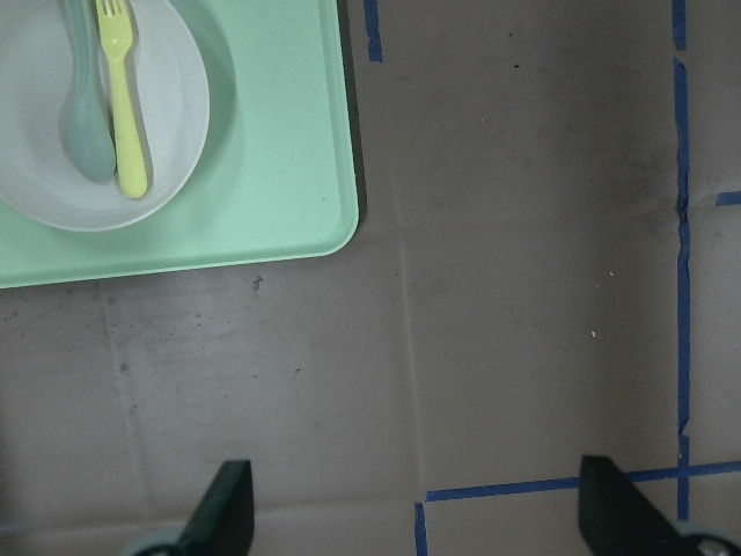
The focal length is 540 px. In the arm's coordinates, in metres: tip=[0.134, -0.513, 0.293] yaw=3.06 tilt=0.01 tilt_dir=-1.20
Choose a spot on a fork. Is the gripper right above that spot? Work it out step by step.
Fork: at (114, 17)
Going straight down, the gripper lands at: (390, 312)
Gap right in the image ≈ -0.205 m
Gap up in the image ≈ 0.233 m
Image right, in the arm's axes = (cos(yaw), sin(yaw)) = (cos(3.06), sin(3.06)) = (-0.997, 0.082)
Image up, in the arm's axes = (-sin(yaw), cos(yaw)) = (-0.082, -0.997)
Move = gap right × image right + gap up × image up = -0.205 × (-0.997, 0.082) + 0.233 × (-0.082, -0.997) = (0.185, -0.249) m
Goal = tip + move = (0.134, -0.513) + (0.185, -0.249) = (0.319, -0.762) m
Distance to move = √(0.185² + (-0.249)²) = 0.310 m
Lined up (within 0.02 m)? 0.310 ≥ 0.02, so no
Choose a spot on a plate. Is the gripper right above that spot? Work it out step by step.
Plate: at (42, 184)
Going straight down, the gripper lands at: (390, 312)
Gap right in the image ≈ -0.279 m
Gap up in the image ≈ 0.112 m
Image right, in the arm's axes = (cos(yaw), sin(yaw)) = (cos(3.06), sin(3.06)) = (-0.997, 0.082)
Image up, in the arm's axes = (-sin(yaw), cos(yaw)) = (-0.082, -0.997)
Move = gap right × image right + gap up × image up = -0.279 × (-0.997, 0.082) + 0.112 × (-0.082, -0.997) = (0.269, -0.135) m
Goal = tip + move = (0.134, -0.513) + (0.269, -0.135) = (0.403, -0.648) m
Distance to move = √(0.269² + (-0.135)²) = 0.301 m
Lined up (within 0.02 m)? 0.301 ≥ 0.02, so no
